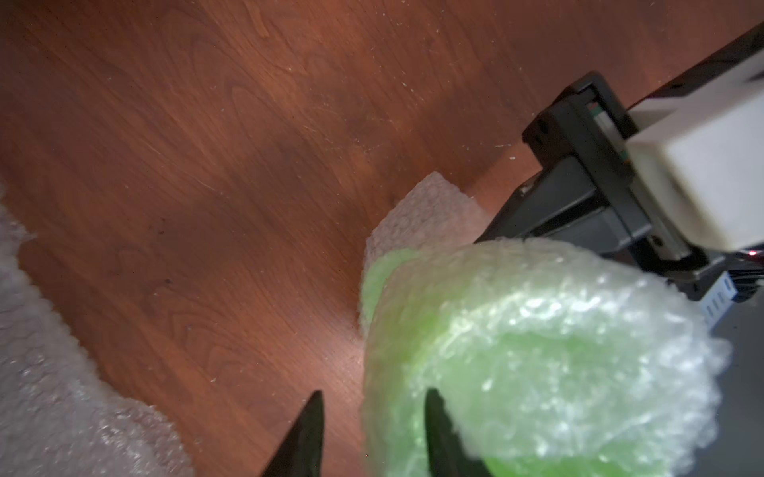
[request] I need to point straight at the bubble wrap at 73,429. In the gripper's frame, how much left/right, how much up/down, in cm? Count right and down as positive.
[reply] -20.9, 10.1
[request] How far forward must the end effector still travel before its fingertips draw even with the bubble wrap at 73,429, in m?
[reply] 0.047
